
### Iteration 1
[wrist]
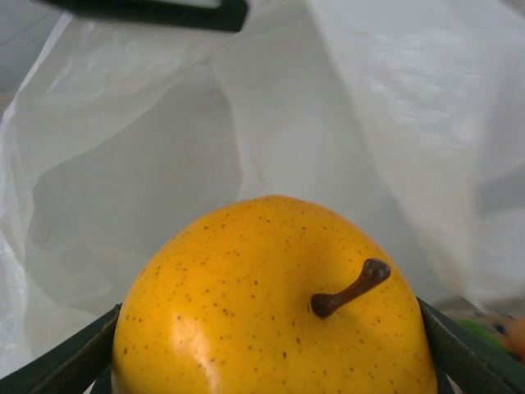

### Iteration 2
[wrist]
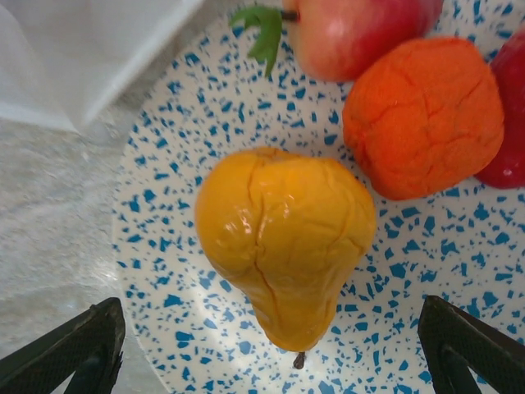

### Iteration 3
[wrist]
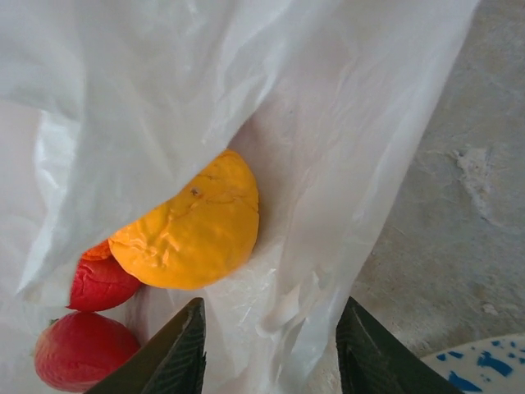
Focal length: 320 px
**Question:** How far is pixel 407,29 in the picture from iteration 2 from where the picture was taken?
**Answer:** Maybe 12.6 cm.

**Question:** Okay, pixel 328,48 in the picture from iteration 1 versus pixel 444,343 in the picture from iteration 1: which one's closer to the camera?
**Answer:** The nearer one is pixel 444,343 in the picture from iteration 1.

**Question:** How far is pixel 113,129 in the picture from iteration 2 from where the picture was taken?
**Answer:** Roughly 18.6 cm.

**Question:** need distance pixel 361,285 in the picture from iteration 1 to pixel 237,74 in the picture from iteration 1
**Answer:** ~33.6 cm

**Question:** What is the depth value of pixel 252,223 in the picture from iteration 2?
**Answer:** Maybe 10.2 cm.

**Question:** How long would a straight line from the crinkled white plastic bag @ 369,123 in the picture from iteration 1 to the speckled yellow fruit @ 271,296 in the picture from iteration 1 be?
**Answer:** Straight line: 25.4 cm.

